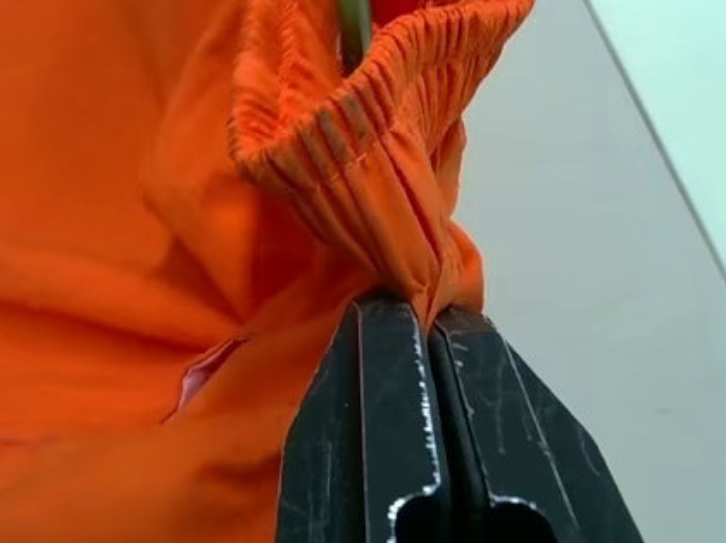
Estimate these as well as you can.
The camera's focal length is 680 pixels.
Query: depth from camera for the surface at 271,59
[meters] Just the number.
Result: 0.093
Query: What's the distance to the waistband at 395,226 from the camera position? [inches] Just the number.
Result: 3.1
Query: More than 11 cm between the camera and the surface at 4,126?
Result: Yes.
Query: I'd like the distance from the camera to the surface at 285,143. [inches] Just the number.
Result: 2.9
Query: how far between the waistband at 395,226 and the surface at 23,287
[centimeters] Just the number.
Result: 12.0
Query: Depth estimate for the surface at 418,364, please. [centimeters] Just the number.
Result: 7.1
